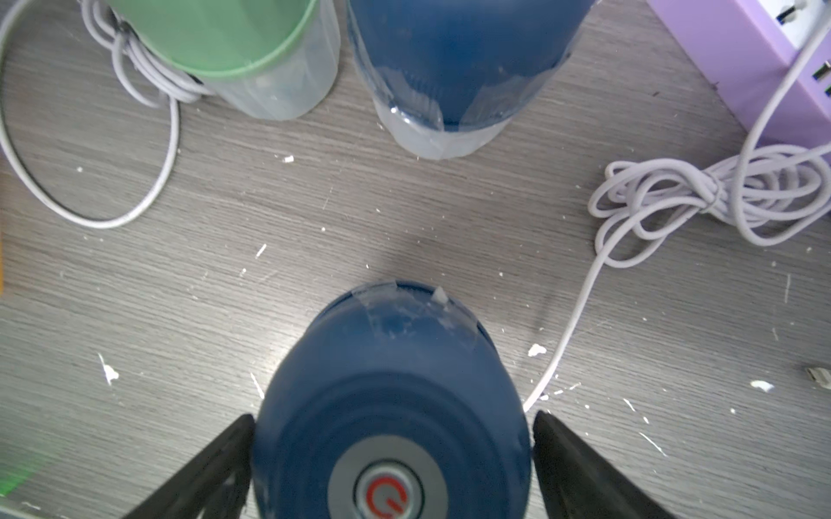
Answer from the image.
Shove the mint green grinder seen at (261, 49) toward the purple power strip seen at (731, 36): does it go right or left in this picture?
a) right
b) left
a
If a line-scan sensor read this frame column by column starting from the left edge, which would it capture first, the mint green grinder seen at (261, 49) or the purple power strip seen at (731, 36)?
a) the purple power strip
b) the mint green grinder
b
